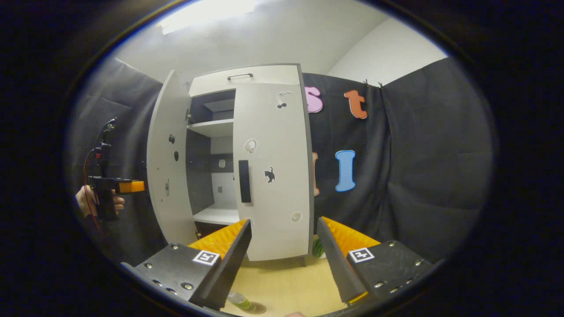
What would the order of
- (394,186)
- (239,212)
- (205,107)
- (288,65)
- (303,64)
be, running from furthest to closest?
(303,64) → (394,186) → (205,107) → (288,65) → (239,212)

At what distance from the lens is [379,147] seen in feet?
2.696

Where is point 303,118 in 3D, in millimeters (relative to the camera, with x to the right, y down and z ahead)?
(72, -170, 456)

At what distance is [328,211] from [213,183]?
2.406 ft

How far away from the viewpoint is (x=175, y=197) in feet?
1.230

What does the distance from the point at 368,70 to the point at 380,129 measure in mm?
921

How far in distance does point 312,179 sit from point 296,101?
315mm

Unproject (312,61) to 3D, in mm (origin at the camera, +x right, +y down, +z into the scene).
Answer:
(478, -1838, 1696)

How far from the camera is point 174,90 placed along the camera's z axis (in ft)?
1.093

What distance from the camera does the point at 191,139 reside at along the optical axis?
1.668ft

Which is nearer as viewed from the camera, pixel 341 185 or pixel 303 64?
pixel 341 185

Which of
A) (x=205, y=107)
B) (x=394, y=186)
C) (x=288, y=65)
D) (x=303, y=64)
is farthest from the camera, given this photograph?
(x=303, y=64)

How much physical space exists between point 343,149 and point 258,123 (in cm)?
61.1

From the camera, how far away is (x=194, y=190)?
524mm

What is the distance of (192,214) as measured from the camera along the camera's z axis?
46.1 centimetres

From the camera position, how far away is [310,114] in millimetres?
822

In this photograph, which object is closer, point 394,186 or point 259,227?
point 259,227

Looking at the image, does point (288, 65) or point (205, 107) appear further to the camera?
point (205, 107)

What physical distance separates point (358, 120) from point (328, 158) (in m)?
0.398

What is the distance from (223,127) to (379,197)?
1.123m

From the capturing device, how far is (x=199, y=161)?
583mm

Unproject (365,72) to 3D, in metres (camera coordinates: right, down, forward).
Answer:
(0.929, -1.141, 1.075)

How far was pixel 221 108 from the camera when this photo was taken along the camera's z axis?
0.664 m
